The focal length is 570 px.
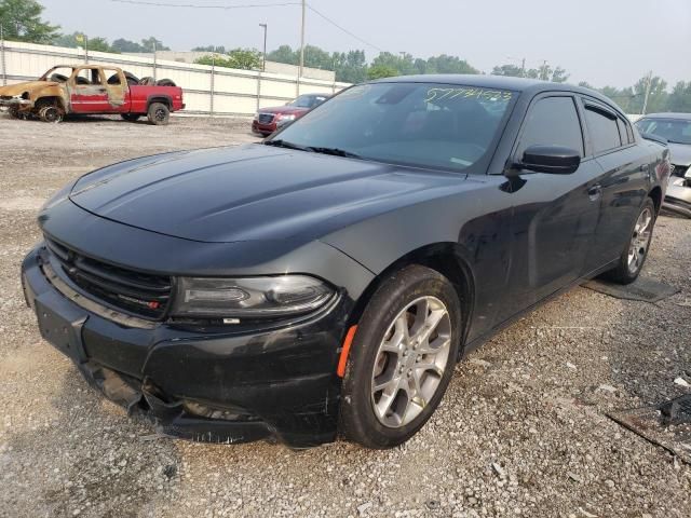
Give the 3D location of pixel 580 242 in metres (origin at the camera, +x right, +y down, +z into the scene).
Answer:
(1.47, -0.10, 3.54)

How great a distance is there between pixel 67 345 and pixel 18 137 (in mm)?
12466

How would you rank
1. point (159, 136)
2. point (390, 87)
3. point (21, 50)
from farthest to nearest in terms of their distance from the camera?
point (21, 50), point (159, 136), point (390, 87)

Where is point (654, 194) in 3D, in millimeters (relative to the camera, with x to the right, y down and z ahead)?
(2745, -570, 5031)

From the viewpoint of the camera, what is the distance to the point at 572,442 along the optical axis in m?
2.59

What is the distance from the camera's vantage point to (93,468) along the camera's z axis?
2219 mm

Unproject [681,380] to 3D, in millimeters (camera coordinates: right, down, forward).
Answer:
(1959, 708, 3303)

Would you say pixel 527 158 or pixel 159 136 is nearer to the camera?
pixel 527 158

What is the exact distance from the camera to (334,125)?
11.5 feet

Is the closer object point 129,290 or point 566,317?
point 129,290

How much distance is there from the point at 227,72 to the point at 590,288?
25.5 m

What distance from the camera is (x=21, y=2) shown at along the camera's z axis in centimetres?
4925

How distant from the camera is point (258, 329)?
1.88m

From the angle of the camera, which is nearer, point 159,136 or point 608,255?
point 608,255

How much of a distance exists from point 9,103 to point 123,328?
56.2 ft

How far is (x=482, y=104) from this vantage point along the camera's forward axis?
10.6ft

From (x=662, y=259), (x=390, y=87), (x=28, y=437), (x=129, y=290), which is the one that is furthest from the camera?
(x=662, y=259)

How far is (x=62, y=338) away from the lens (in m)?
2.19

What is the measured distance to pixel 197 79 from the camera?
2622cm

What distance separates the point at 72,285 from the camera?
7.38ft

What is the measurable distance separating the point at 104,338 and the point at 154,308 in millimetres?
215

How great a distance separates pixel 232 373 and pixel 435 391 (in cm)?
106

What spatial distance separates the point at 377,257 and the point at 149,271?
0.80 m
